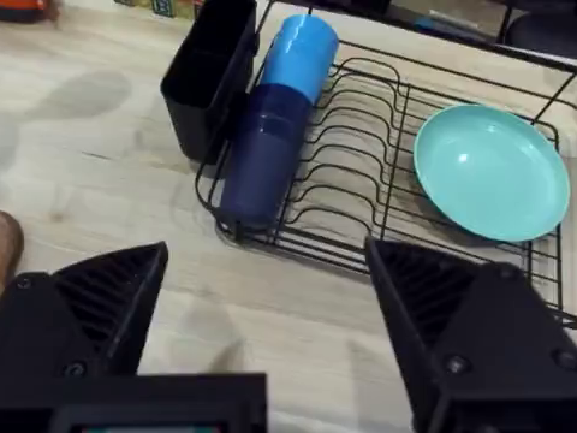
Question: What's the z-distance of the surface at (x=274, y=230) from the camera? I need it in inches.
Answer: 18.8

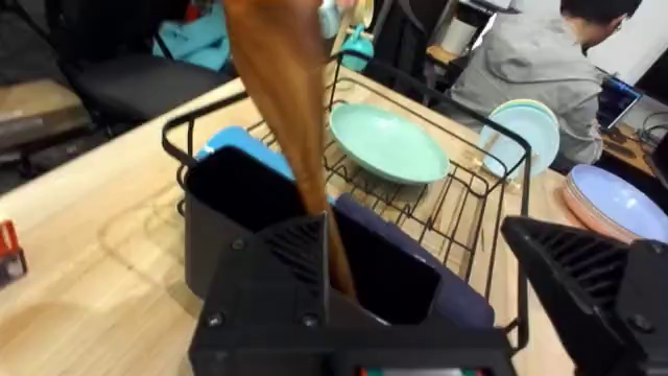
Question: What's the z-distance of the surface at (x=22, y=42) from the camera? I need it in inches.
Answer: 76.6

